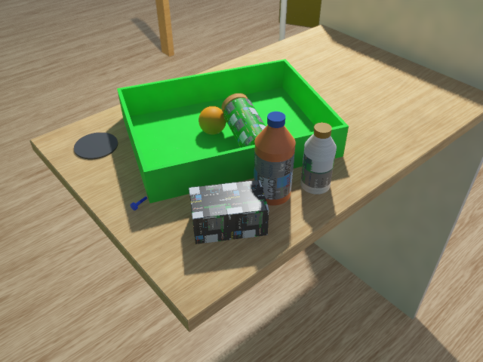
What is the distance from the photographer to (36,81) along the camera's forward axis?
3.080 meters

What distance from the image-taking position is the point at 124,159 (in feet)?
3.119

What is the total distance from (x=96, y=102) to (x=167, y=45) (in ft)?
2.373

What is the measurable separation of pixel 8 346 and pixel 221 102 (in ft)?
4.033

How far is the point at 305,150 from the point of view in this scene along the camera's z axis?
0.831m

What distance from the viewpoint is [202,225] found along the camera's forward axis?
0.753 m

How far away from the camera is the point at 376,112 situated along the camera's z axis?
107.8 cm

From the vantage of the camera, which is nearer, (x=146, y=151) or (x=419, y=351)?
(x=146, y=151)

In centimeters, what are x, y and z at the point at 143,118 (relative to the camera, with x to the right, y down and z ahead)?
(-22.1, -14.1, 105.6)

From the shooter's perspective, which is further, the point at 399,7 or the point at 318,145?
the point at 399,7

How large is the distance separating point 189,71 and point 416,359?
227.8 cm

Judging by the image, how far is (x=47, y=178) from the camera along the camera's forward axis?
7.693ft

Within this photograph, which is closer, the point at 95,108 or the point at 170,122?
the point at 170,122

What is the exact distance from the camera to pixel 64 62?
3.279 m

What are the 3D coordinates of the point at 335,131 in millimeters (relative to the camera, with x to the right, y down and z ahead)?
(181, -95, 903)

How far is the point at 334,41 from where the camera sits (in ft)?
4.460

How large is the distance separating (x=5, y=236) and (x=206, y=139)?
146.6 cm
